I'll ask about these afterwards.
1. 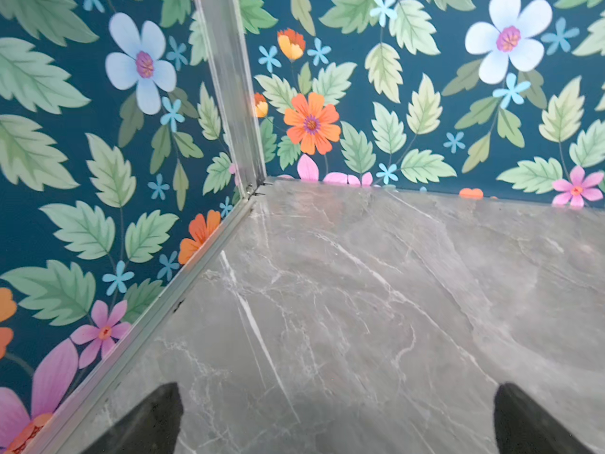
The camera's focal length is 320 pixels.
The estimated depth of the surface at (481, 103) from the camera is 38 centimetres.
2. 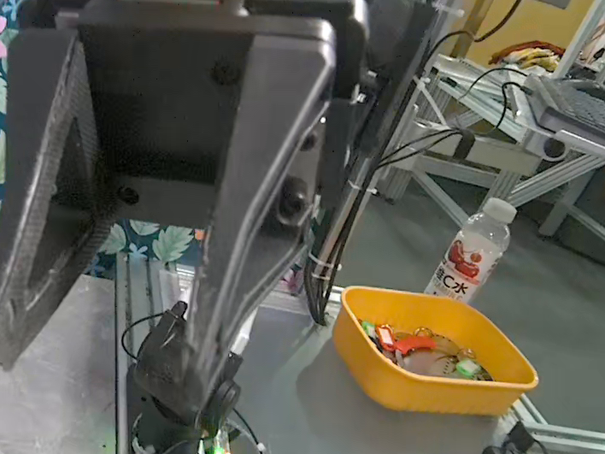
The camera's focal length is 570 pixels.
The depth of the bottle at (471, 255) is 95 centimetres.
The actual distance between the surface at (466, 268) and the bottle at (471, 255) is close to 2 centimetres.
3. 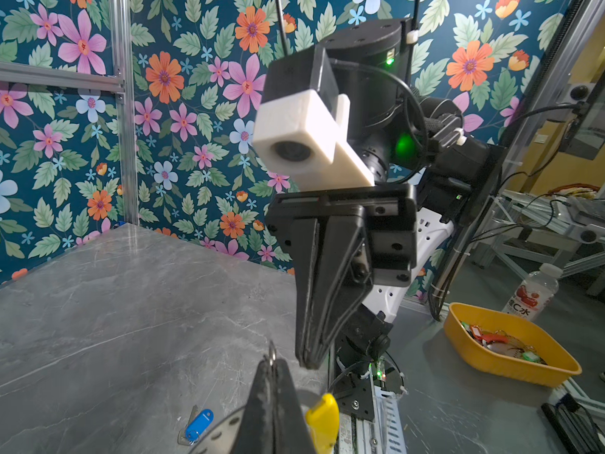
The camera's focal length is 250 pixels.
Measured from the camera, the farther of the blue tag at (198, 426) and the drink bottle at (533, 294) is the drink bottle.
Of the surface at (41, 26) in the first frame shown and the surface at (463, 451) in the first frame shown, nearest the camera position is the surface at (463, 451) in the first frame shown.
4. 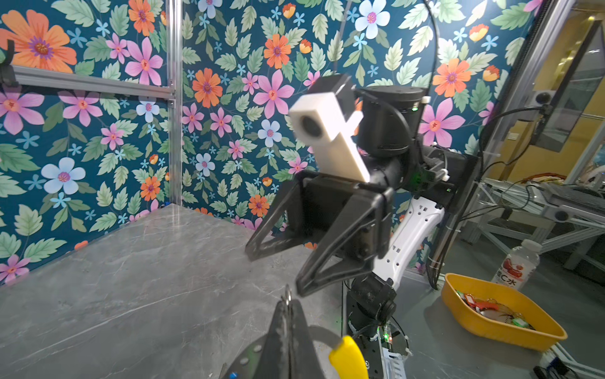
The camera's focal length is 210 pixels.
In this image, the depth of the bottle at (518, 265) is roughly 66 centimetres.
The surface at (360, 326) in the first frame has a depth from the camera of 28 centimetres.
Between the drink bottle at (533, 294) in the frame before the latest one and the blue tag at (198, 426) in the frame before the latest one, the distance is 88 centimetres.
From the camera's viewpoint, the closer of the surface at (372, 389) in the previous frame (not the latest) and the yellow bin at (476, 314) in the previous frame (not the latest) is the surface at (372, 389) in the previous frame (not the latest).
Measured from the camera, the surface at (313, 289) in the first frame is 32 centimetres away.
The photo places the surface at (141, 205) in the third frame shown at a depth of 84 centimetres.
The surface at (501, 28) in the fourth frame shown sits 52 centimetres from the camera.
